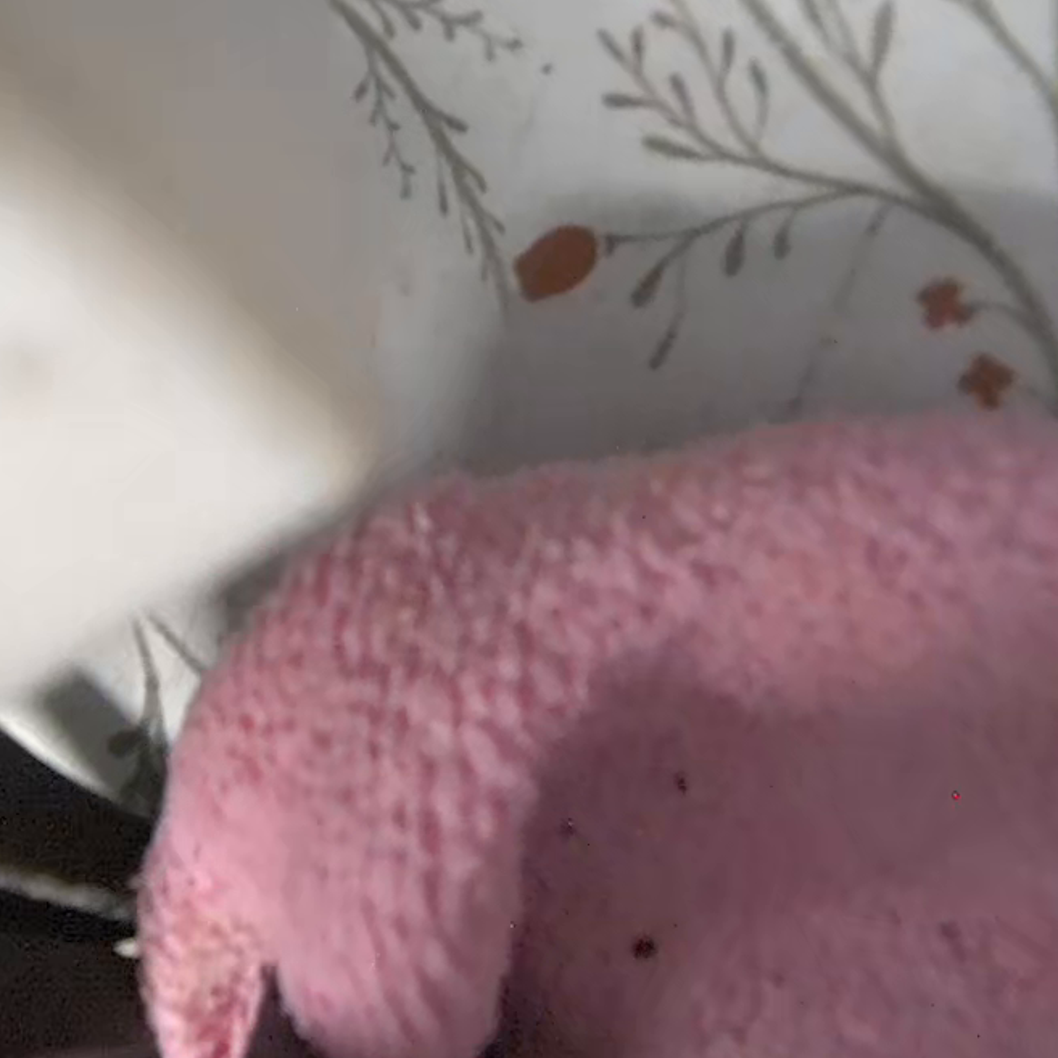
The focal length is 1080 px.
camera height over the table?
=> 4.0 inches
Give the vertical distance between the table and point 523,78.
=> 0.0 inches
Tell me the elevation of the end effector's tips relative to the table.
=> 0.8 inches
